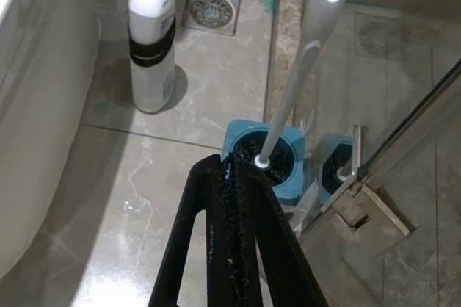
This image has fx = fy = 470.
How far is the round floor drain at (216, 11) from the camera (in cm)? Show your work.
Actual span ≈ 7.9 cm
Endpoints: (190, 11), (233, 11)
Span in pixels = 233 − 190 = 43 px
Depth = focal length × actual span / span in pixels = 470 × 7.9 / 43 = 86.3 cm
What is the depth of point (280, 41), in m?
0.79
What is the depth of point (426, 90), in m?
0.30
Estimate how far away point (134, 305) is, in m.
0.66
